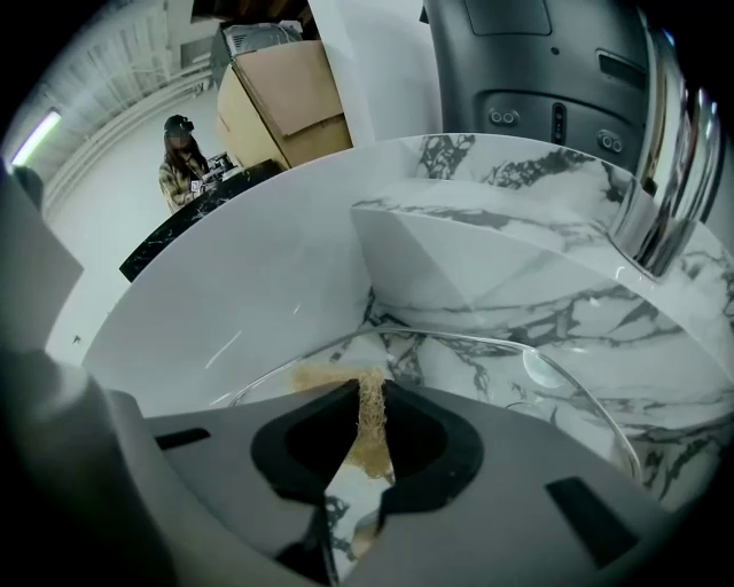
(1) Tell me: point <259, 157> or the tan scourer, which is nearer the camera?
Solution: tan scourer
